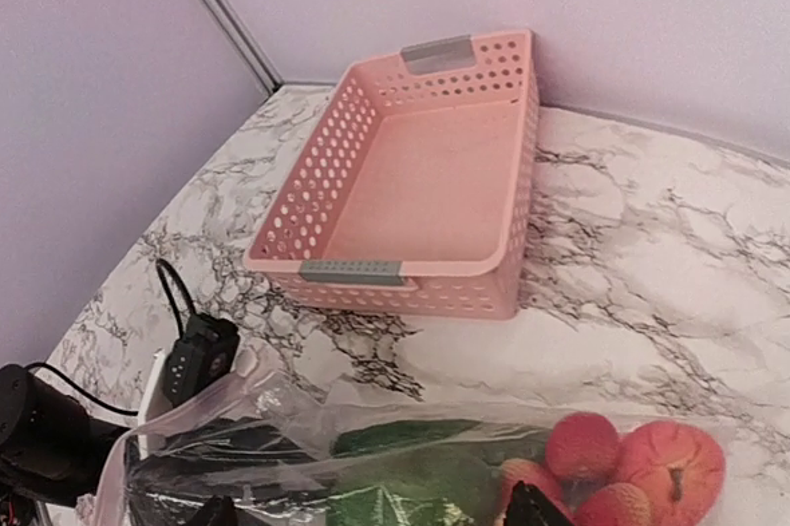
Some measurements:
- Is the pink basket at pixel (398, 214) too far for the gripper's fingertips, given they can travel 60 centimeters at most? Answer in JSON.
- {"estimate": false}
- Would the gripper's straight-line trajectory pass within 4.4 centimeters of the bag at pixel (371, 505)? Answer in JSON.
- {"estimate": false}
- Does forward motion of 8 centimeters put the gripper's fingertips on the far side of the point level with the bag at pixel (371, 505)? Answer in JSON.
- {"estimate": true}
